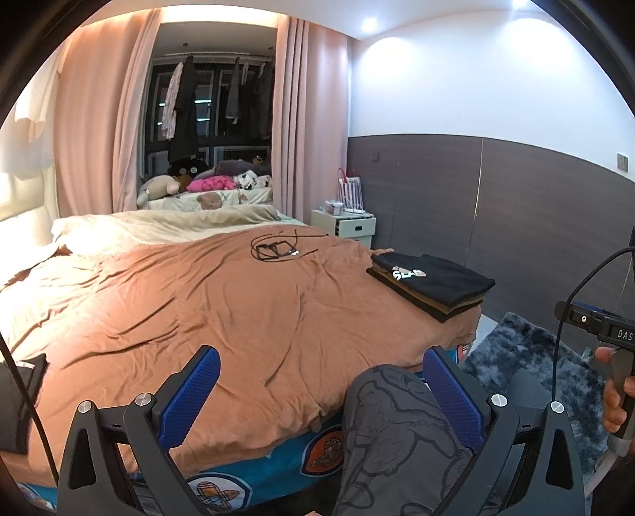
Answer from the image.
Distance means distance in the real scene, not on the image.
Next, the distance between the spot at pixel column 250, row 112 and the spot at pixel column 233, row 135.
Roughly 0.46 m in a straight line.

how far past the spot at pixel column 409, row 249 is the spot at pixel column 233, row 135, depth-wise
The spot at pixel column 233, row 135 is farther by 0.51 m.

distance camera the spot at pixel column 300, row 472
Close to 0.41 m.

Along the viewing direction, how far away is the spot at pixel column 250, row 112?
It's 1.93 m away.

Depth of the spot at pixel column 242, row 184 from the viewer?
Maybe 1.86 m.

